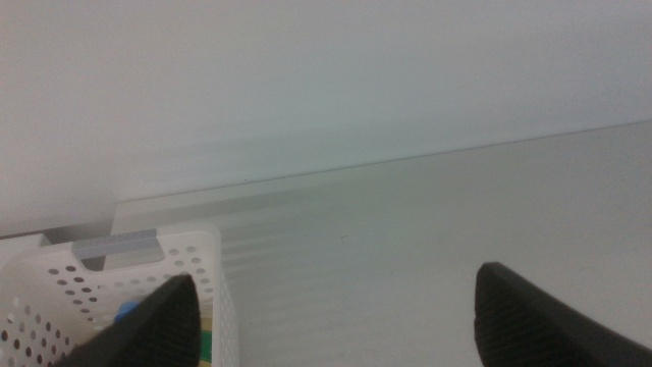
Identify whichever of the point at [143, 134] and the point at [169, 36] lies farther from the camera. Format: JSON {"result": "point at [143, 134]"}
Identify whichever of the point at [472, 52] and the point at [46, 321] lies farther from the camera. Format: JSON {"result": "point at [472, 52]"}
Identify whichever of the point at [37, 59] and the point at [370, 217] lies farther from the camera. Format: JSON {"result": "point at [370, 217]"}
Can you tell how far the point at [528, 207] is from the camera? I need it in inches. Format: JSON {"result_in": 22.5}
